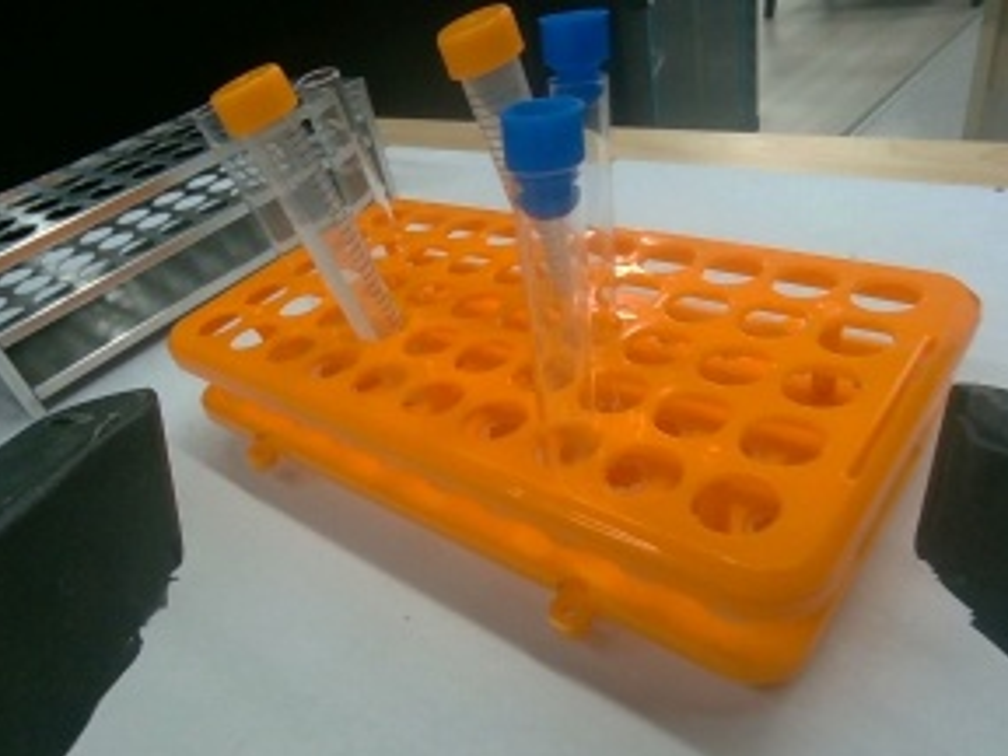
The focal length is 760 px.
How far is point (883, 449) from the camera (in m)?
0.164
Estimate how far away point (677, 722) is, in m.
0.177
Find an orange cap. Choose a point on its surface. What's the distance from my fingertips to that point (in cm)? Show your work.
Where the fingertips would meet: at (552, 464), depth ≈ 11.2 cm
Orange cap: at (253, 99), depth ≈ 19.9 cm
Forward = object depth − fingertip depth = 19.9 − 11.2 = 8.7 cm
Right of the fingertips ≈ -7.1 cm
Down from the fingertips ≈ -9.0 cm
Distance = √(forward² + right² + down²) = √(8.7² + (-7.1)² + (-9.0)²) = 14.4 cm
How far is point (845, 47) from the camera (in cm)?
272.4
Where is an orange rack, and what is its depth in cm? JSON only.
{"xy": [687, 505], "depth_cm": 16.2}
